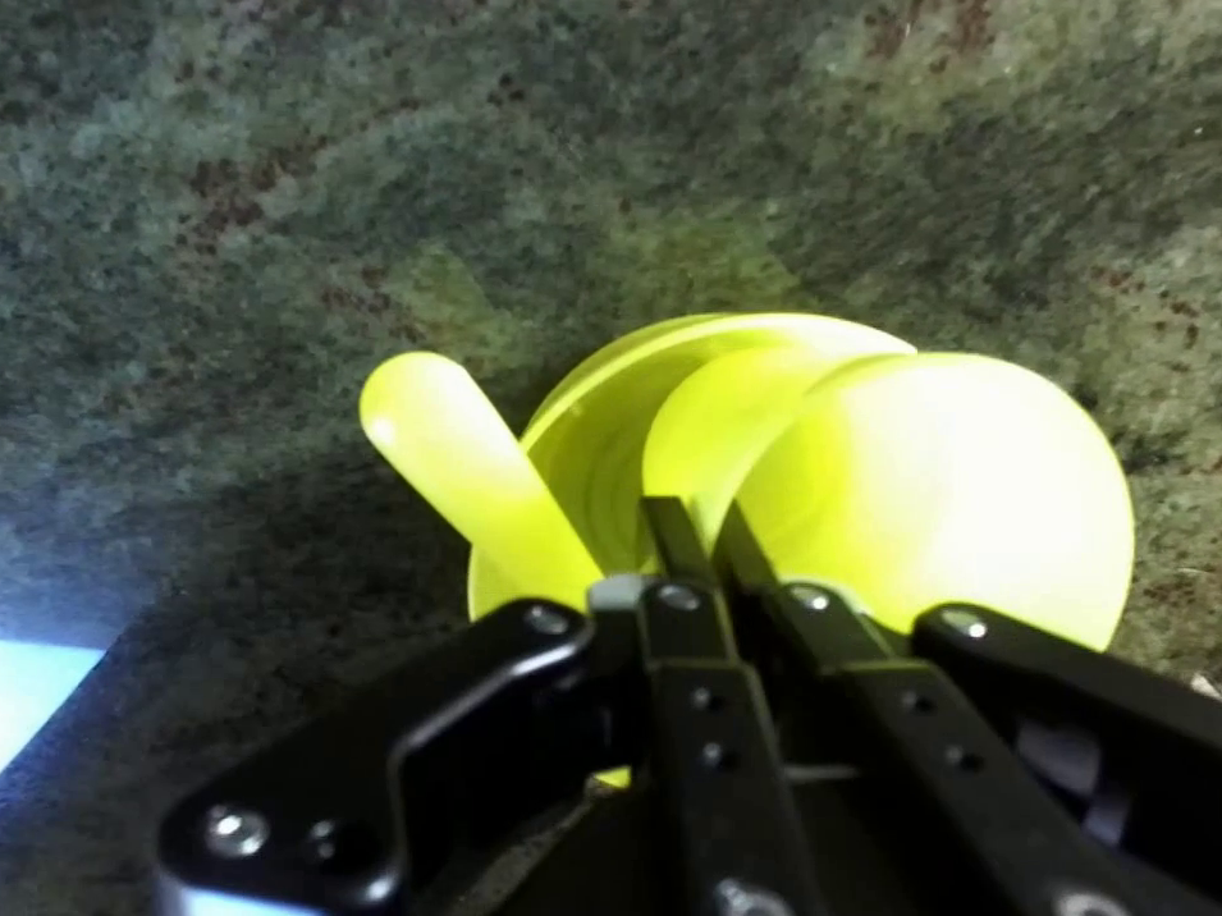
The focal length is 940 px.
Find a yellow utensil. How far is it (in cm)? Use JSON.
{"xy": [436, 430], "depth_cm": 17.2}
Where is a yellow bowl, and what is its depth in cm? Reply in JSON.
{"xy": [585, 436], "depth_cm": 20.3}
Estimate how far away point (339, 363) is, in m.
0.226
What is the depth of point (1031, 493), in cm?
17.3
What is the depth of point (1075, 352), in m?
0.238
